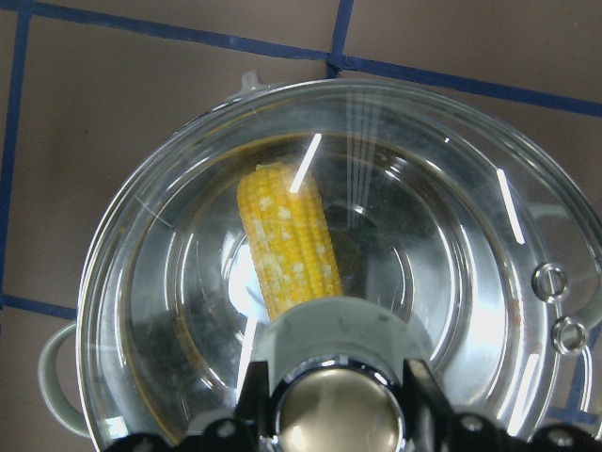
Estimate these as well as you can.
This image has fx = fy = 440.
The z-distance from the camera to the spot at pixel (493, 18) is 31.9 cm.
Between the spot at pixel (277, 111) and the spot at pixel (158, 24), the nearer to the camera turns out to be the spot at pixel (277, 111).
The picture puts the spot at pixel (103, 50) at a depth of 33.9 cm.
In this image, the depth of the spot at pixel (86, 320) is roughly 20.4 cm.
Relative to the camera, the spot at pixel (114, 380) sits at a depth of 21.9 cm.
